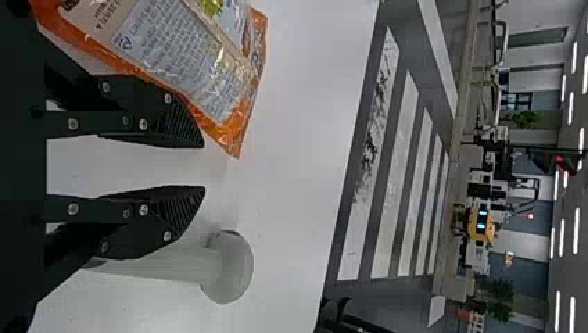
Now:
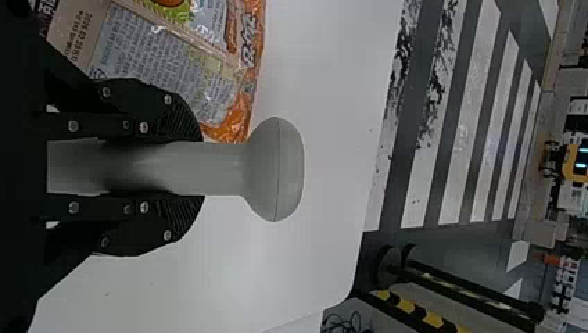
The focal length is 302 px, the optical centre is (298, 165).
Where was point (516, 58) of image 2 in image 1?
[431, 131]
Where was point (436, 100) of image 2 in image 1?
[370, 159]
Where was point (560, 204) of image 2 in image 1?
[467, 261]
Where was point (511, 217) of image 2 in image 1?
[430, 272]
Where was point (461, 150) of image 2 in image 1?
[390, 207]
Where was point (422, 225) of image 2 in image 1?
[356, 278]
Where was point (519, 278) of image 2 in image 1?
[438, 331]
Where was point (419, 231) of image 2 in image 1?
[354, 283]
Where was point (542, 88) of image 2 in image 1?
[450, 158]
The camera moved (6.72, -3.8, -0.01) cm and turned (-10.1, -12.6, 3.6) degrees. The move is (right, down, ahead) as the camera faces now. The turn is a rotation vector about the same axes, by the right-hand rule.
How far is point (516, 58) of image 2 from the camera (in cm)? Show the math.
Match in image 1: (431, 131)
Lens distortion: small
With the camera's turn undone = (431, 131) rotated by (10.1, 12.6, -3.6) degrees = (524, 54)
Parallax in x = 524 - 516 = 8 px, too small to triangulate
Estimated depth ≈ 374.7 cm
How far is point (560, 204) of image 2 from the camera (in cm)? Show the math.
Match in image 1: (467, 261)
Lens distortion: small
With the camera's turn undone = (467, 261) rotated by (10.1, 12.6, -3.6) degrees = (564, 202)
Parallax in x = 564 - 560 = 4 px, too small to triangulate
Estimated depth ≈ 675.6 cm
